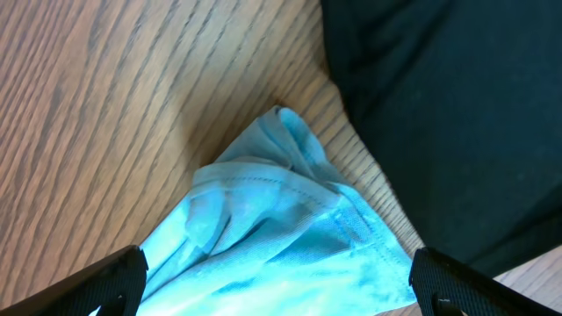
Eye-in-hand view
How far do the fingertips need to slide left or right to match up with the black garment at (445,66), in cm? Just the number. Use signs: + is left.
-9.7
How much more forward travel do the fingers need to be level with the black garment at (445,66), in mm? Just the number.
102
